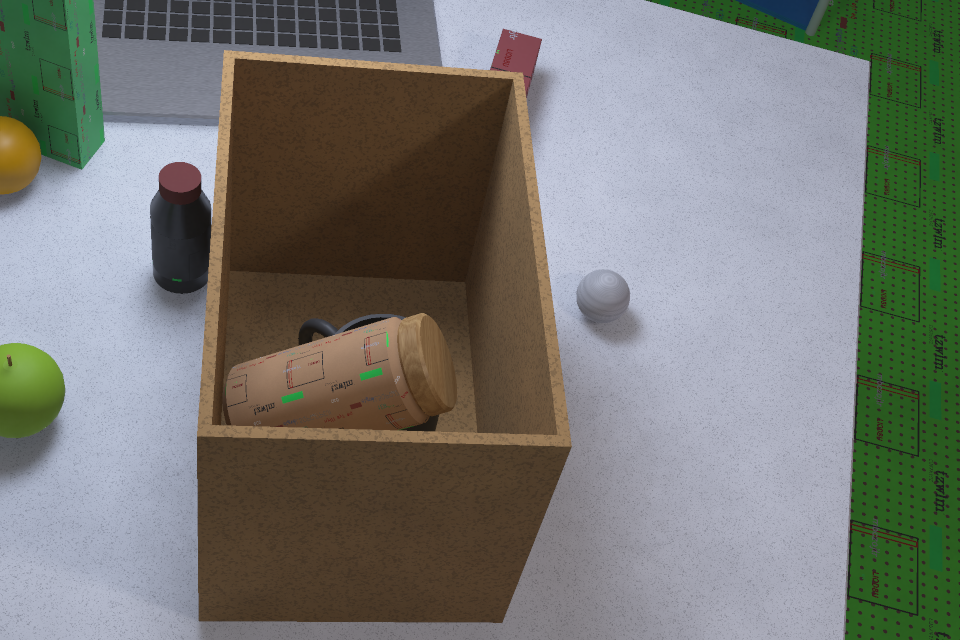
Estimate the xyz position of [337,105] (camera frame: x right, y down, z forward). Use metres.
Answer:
(-0.097, -0.146, 0.914)

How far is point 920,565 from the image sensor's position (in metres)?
1.913

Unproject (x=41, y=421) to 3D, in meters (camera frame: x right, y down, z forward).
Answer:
(-0.295, 0.068, 0.903)

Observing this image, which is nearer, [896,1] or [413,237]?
[413,237]

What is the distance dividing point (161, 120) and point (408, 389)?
44.9 centimetres

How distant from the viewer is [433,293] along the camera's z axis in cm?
106.2

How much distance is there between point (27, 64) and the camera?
101.4cm

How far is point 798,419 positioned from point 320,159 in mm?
420

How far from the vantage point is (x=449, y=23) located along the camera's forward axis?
127.3 cm

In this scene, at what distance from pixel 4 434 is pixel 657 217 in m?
0.563

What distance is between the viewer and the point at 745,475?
1006 mm

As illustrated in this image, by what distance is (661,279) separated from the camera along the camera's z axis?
3.657ft

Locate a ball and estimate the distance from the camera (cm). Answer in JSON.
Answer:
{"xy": [603, 296], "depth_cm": 104.3}

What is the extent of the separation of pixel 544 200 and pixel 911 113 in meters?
1.607

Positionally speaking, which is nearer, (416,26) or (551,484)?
(551,484)

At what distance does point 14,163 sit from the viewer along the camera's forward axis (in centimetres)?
102.3

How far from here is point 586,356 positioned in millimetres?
1052

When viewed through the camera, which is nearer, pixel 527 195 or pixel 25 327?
pixel 527 195
